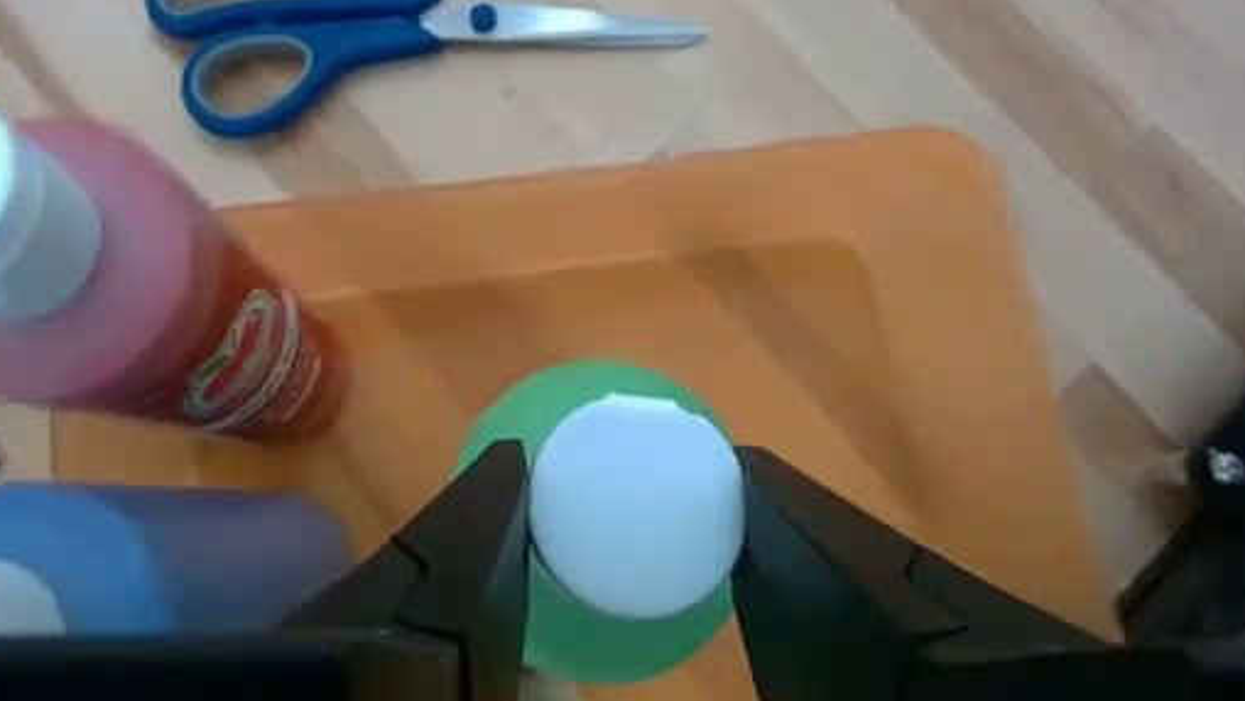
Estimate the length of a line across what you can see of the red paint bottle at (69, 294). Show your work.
Actual size ≈ 4.8 cm
Endpoints: (51, 406), (97, 123)
Apparent size = √((97 − 51)² + (406 − 123)²) = 287 px
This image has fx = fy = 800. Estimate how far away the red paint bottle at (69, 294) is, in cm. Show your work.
Distance = focal length × actual size ÷ apparent size = 800 × 4.8 ÷ 287 = 13.4 cm
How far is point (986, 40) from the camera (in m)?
0.303
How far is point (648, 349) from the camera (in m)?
0.274
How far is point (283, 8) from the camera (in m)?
0.281
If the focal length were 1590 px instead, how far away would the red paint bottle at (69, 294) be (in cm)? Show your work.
Distance = focal length × actual size ÷ apparent size = 1590 × 4.8 ÷ 287 = 26.6 cm
